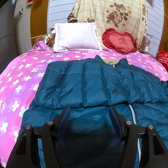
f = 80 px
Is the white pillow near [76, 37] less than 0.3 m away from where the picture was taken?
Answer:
No
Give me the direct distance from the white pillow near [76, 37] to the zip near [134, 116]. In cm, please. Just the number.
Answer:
66.3
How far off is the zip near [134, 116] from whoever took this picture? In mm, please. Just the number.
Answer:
155
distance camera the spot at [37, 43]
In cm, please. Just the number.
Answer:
61.7
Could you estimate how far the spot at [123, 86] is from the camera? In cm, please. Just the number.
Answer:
21.0
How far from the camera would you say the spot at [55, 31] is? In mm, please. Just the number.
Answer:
608
